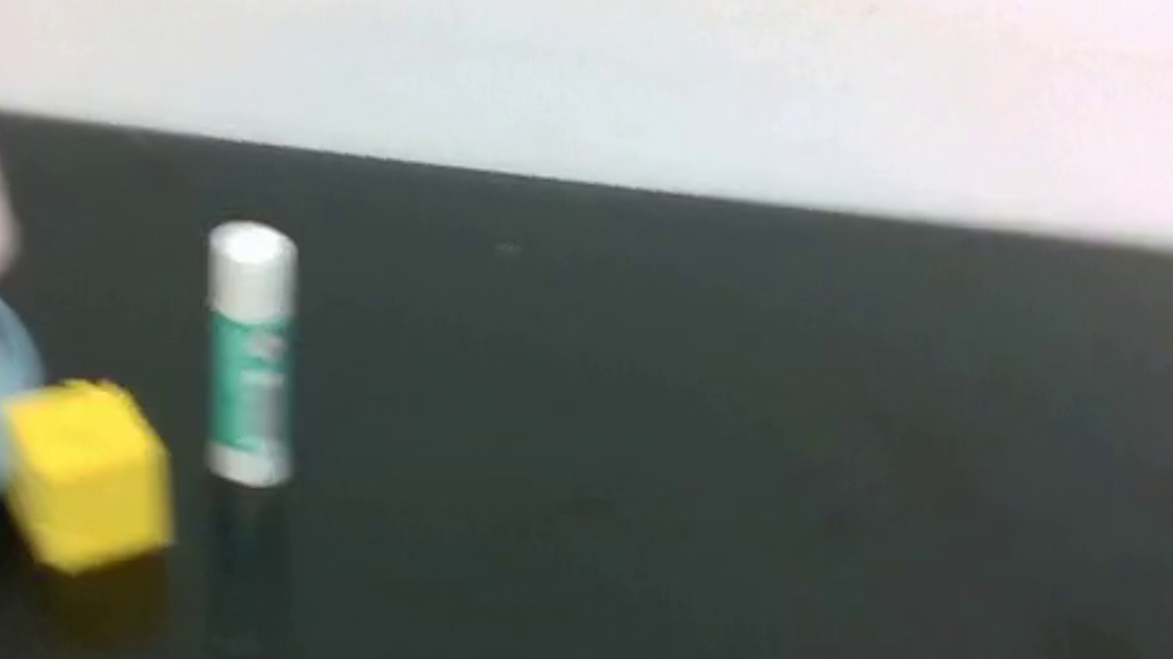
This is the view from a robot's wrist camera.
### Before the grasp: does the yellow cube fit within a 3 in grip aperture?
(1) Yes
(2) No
(1)

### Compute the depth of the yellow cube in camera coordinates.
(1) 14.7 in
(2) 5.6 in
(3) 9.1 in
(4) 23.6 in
(1)

